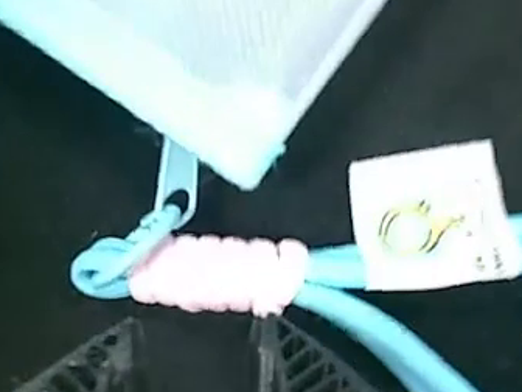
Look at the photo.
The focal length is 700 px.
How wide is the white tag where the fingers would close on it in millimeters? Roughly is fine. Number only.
31
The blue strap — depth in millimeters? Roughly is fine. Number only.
144
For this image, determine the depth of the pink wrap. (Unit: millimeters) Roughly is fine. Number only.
143
